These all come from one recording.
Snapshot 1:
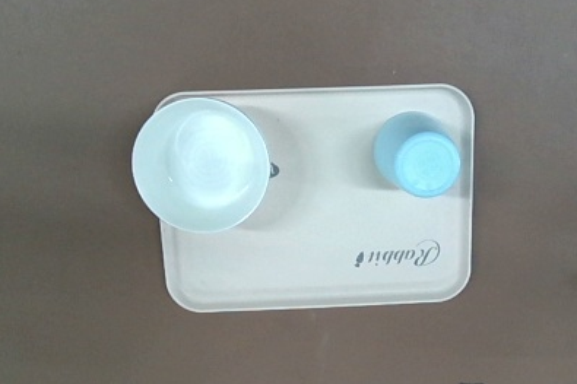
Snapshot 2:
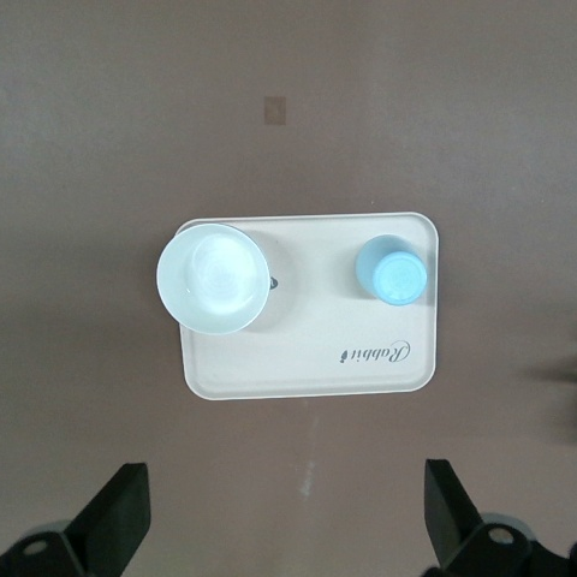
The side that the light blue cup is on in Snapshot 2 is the right.
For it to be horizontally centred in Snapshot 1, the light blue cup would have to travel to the left.
